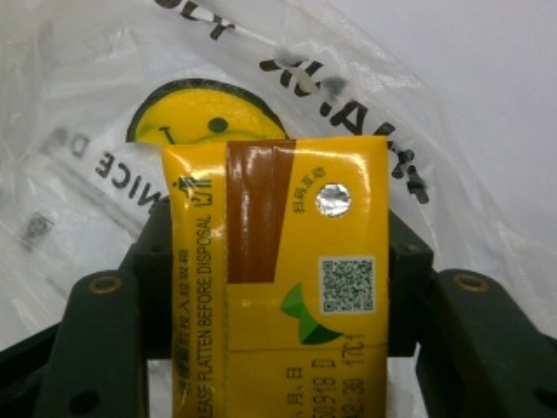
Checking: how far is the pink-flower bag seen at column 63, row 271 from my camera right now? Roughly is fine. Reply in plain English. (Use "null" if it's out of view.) null
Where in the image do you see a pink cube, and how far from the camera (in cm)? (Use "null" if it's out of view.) null
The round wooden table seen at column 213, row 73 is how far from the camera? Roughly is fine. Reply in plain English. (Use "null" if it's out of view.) null
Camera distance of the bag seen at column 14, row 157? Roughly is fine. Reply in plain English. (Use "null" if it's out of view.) The bag seen at column 14, row 157 lies at roughly 22 centimeters from the camera.
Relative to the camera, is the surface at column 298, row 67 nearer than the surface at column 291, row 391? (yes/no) No.
